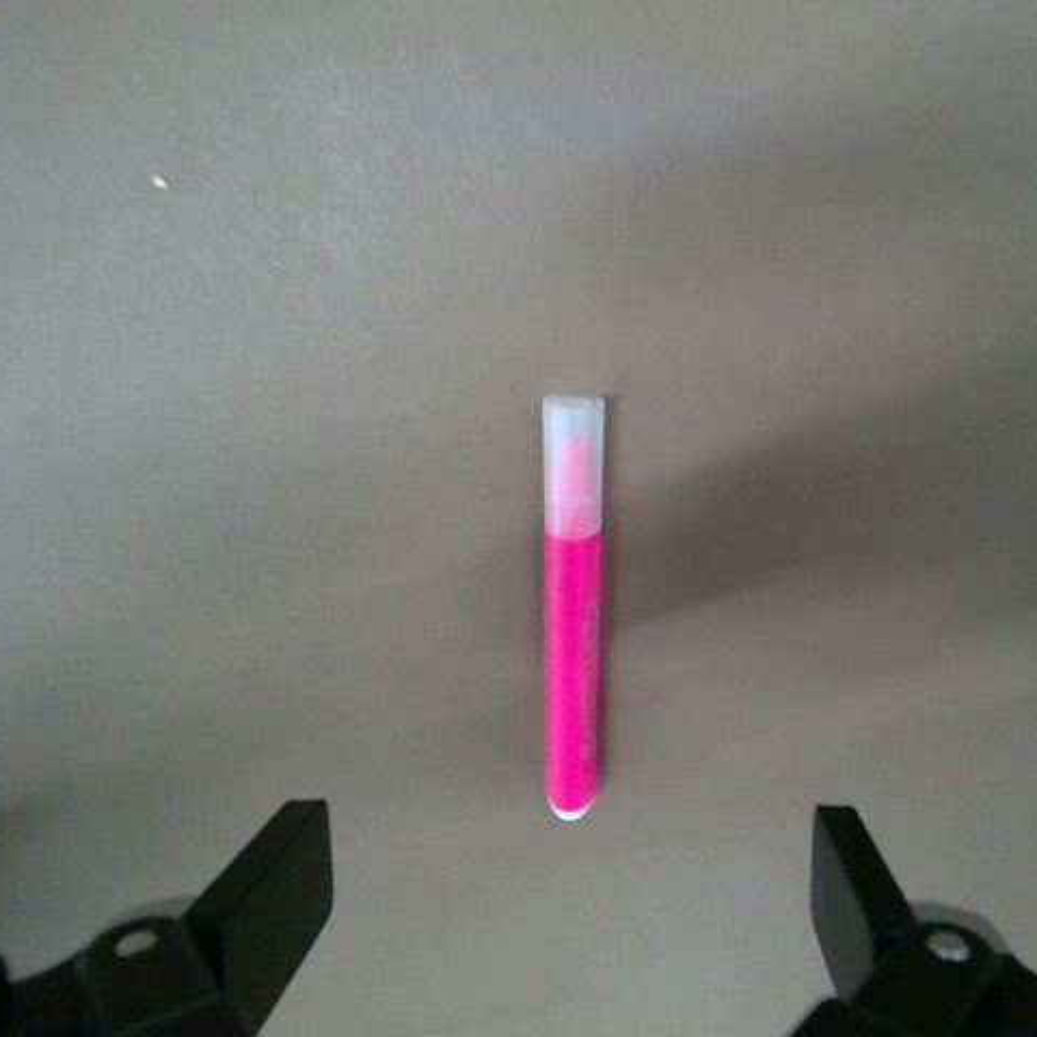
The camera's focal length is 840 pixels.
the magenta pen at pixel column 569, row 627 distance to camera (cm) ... 24
